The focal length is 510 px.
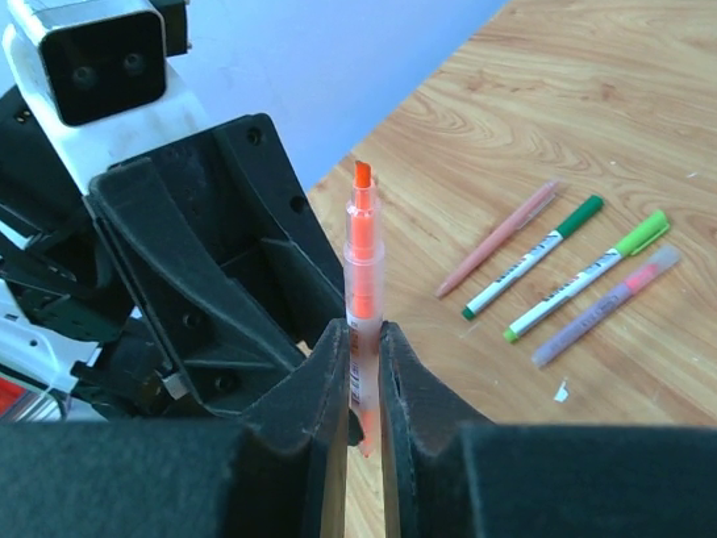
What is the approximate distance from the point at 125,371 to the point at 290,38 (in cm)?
47.0

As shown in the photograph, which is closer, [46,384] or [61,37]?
[61,37]

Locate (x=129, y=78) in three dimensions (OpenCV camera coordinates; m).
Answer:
(-0.082, -0.069, 0.184)

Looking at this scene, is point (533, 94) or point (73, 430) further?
point (533, 94)

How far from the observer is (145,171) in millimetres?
176

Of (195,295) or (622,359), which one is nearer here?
(195,295)

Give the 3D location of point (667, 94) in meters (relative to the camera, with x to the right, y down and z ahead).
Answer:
(0.265, -0.150, 0.427)

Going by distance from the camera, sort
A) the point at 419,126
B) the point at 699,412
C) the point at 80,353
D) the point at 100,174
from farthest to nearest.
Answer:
the point at 419,126, the point at 80,353, the point at 699,412, the point at 100,174

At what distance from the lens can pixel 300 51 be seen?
26.94 inches

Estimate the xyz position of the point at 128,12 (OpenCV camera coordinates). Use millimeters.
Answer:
(-76, -84, 167)

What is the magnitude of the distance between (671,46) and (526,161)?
0.539 ft

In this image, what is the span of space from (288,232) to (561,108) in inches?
16.18

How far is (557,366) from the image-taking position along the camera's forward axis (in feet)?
1.129

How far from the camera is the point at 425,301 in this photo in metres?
0.455

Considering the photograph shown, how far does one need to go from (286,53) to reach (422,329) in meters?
0.442

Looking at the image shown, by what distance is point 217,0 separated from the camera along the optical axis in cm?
62.2

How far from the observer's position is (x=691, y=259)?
0.330m

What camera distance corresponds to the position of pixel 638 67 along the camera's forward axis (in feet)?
1.531

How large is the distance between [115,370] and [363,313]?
1.191 feet

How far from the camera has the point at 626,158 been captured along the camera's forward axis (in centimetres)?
41.3

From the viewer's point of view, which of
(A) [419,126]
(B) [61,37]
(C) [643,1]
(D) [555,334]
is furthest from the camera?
(A) [419,126]

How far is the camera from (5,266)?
288mm

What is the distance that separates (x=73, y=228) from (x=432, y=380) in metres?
0.219
